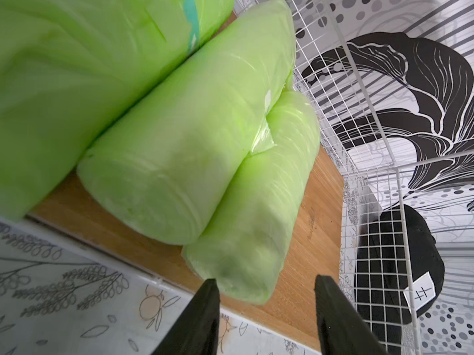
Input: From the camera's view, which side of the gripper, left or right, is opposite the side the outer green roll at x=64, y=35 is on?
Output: Right.
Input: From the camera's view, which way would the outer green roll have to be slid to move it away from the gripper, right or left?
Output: Left.
